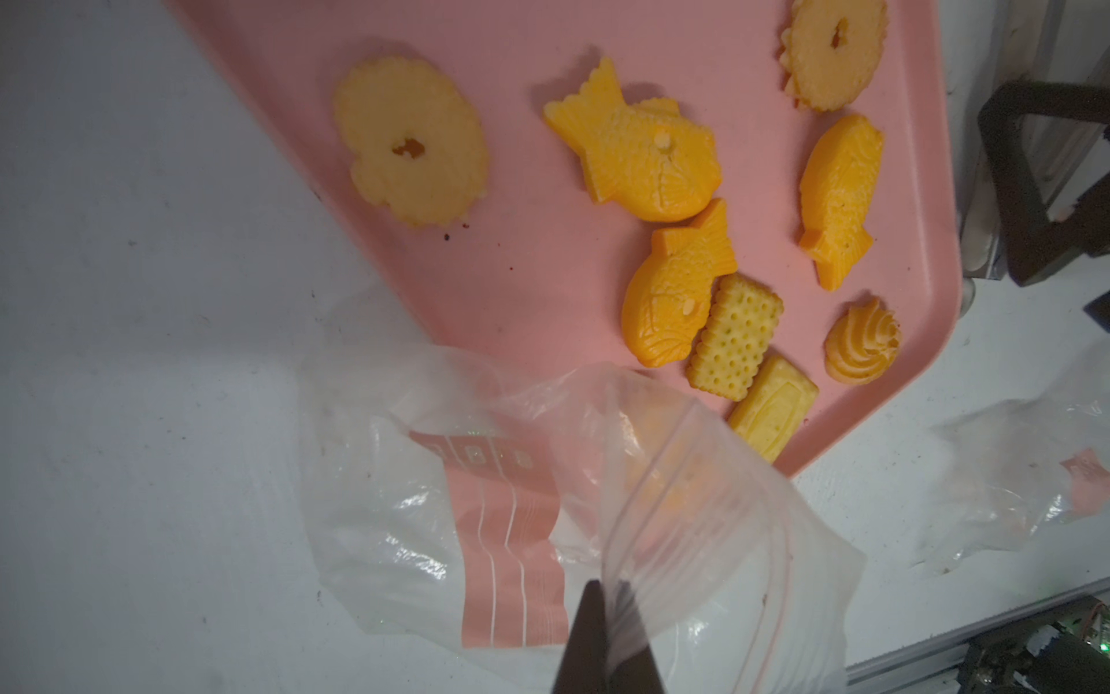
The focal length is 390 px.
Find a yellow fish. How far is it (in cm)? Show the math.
Location: (649, 155)
Edges: (568, 97), (703, 207)
Size in pixels = √((703 - 568)² + (207 - 97)²) = 174 px
True size ≈ 5.9 cm
Distance from the camera = focal length × true size / size in pixels = 390 × 5.9 / 174 = 13.2 cm
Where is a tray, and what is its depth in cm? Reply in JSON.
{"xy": [514, 292], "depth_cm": 14.6}
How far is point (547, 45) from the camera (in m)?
0.126
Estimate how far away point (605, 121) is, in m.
0.129
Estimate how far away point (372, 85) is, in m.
0.109
